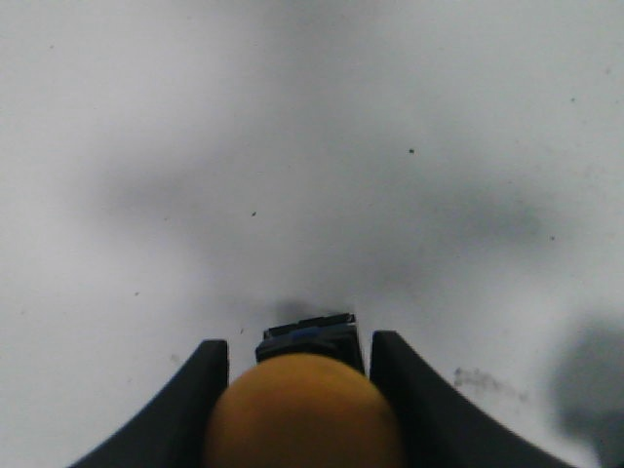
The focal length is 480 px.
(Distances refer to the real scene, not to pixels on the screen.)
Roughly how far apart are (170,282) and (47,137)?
7.8 centimetres

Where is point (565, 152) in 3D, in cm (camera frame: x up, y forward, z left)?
(2.1, 16.7, -8.8)

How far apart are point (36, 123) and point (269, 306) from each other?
4.77 inches

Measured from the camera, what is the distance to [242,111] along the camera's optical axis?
18.5 cm

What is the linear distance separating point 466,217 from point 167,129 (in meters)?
0.119

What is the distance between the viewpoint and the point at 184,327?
0.188 meters

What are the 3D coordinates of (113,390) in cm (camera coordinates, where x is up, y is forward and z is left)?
(-7.1, 19.2, 7.9)

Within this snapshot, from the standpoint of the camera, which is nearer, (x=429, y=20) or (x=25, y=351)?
(x=429, y=20)

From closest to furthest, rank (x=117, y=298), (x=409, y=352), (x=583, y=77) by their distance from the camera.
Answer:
(x=409, y=352) < (x=583, y=77) < (x=117, y=298)

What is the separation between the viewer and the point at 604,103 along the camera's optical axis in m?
0.165

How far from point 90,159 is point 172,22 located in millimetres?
63

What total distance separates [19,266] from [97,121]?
0.224 feet

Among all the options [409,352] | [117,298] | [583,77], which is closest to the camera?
[409,352]

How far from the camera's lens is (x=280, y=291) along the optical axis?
18.2 cm

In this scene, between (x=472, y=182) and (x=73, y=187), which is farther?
(x=73, y=187)

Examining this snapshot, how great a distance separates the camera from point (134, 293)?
19.1 centimetres

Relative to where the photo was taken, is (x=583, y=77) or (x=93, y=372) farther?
(x=93, y=372)

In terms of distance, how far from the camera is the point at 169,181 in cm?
18.9

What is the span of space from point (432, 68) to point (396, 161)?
0.117ft

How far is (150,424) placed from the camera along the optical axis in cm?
7.0

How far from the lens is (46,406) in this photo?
19.6cm

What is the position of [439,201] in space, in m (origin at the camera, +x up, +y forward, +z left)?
(0.004, 0.173, -0.046)

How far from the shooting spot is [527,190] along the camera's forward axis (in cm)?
16.9
